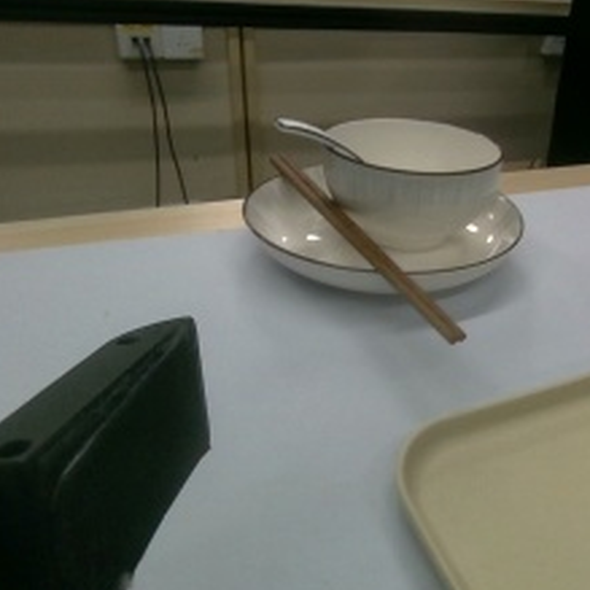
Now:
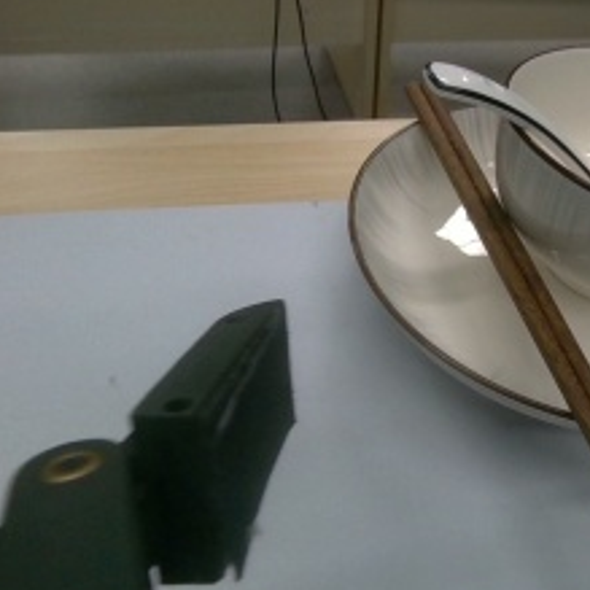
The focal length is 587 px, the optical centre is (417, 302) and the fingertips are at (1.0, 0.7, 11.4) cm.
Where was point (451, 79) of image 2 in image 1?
[289, 123]
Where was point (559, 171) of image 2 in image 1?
[349, 161]
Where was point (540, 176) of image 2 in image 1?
[344, 170]
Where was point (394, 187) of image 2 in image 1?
[270, 210]
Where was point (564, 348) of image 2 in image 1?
[378, 255]
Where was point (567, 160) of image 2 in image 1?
[353, 156]
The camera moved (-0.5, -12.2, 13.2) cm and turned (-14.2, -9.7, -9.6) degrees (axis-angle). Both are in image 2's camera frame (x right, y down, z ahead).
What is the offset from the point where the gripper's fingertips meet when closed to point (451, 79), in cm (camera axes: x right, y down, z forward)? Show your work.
Match in image 1: (289, 123)
Lens distortion: small
Without the rotation = (289, 123) rotated by (14.2, 9.7, 9.6) degrees = (429, -60)
Shift in y = -60 − 79 = -139 px
Pixels from centre = -60 − 302 = -362 px
Depth = (focal length × move down − pixels from centre × move ahead) ÷ shift = (587 × (-12.2) − (-362) × 13.2) ÷ (-139) = (-7161.4 − (-4778.4)) ÷ (-139) = -2383 ÷ (-139) = 17.1 cm
Right of the camera = (x − centre x) × depth ÷ focal length = (451 − 417) × 17.1 ÷ 587 = 1.0 cm
Down from the camera = (y − centre y) × depth ÷ focal length = (79 − 302) × 17.1 ÷ 587 = -6.5 cm
Offset = (right, down, depth) − fingertips = (1.0, -6.5, 17.1) − (1.0, 0.7, 11.4) = (0.0, -7.2, 5.7) cm
Is that point where the fingertips would close? no
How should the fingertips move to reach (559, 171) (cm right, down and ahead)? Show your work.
Match in image 1: (349, 161)
Lens distortion: small
Without the rotation = (349, 161) rotated by (14.2, 9.7, 9.6) degrees = (487, -7)
Shift in y = -7 − 171 = -178 px
Pixels from centre = -7 − 302 = -309 px
Depth = (focal length × move down − pixels from centre × move ahead) ÷ shift = (587 × (-12.2) − (-309) × 13.2) ÷ (-178) = (-7161.4 − (-4078.8)) ÷ (-178) = -3082.6 ÷ (-178) = 17.3 cm
Right of the camera = (x − centre x) × depth ÷ focal length = (559 − 417) × 17.3 ÷ 587 = 4.2 cm
Down from the camera = (y − centre y) × depth ÷ focal length = (171 − 302) × 17.3 ÷ 587 = -3.9 cm
Offset = (right, down, depth) − fingertips = (4.2, -3.9, 17.3) − (1.0, 0.7, 11.4) = (3.2, -4.6, 5.9) cm
Is that point where the fingertips would close? no
